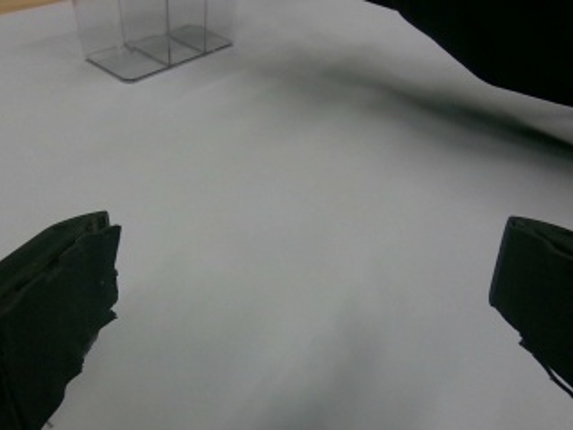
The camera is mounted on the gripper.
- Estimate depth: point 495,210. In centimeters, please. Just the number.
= 25.2
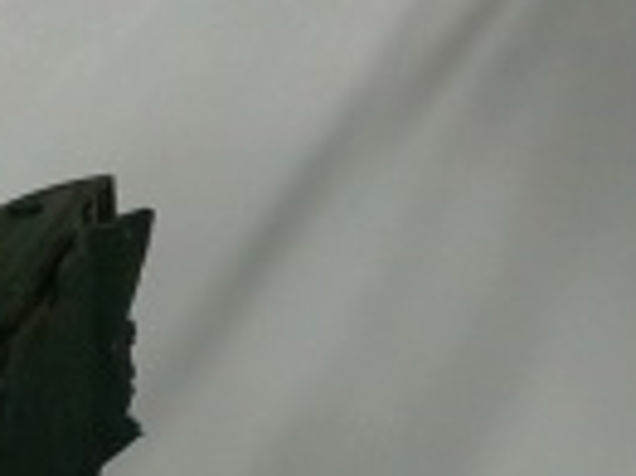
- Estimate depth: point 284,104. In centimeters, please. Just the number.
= 28.2
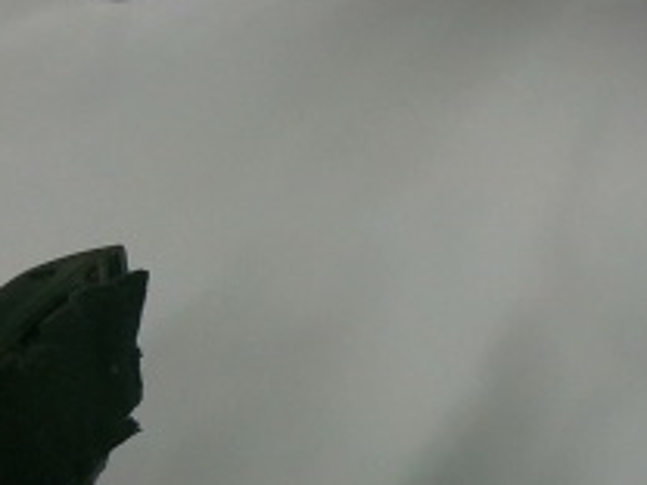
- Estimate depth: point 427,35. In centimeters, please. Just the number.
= 28.2
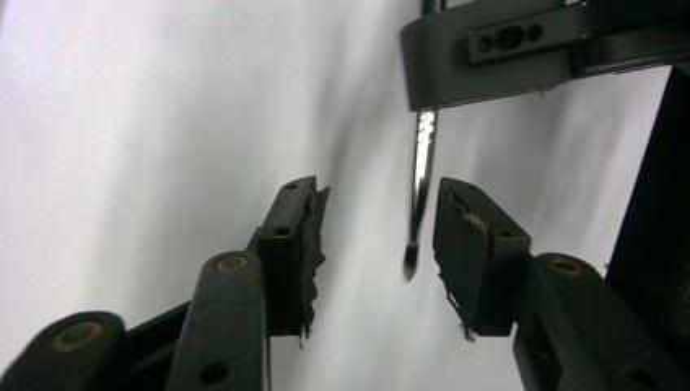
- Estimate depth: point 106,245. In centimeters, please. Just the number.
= 18.1
